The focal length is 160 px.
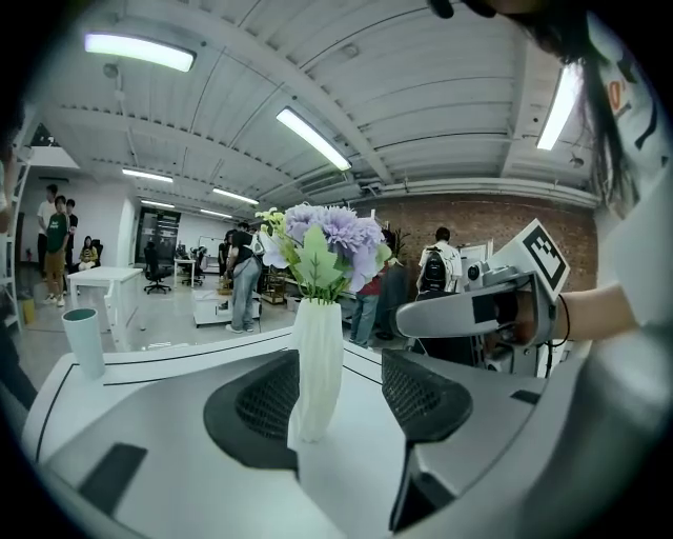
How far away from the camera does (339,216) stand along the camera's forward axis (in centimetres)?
15.3

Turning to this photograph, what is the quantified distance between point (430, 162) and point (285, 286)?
13.756ft

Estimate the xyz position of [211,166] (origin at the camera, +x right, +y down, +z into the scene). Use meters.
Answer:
(-2.756, -2.265, 2.522)

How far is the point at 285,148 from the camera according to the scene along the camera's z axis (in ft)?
7.284

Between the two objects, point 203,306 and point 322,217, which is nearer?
point 322,217

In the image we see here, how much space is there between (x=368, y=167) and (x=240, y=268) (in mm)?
2659

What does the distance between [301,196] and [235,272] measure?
9.810 feet

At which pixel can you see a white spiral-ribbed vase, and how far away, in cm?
[317, 364], 15.4 cm

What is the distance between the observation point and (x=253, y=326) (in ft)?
7.046

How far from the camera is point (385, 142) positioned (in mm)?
1881

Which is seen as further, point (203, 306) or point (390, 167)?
point (390, 167)

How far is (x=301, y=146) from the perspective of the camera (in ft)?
7.082

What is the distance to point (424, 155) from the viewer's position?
1.942m

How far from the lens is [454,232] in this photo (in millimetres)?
2184

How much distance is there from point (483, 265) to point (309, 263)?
0.193 metres

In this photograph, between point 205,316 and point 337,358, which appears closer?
point 337,358

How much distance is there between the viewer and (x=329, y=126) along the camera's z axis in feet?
5.586

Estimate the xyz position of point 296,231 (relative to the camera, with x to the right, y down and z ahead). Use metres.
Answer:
(-0.043, -0.040, 0.152)
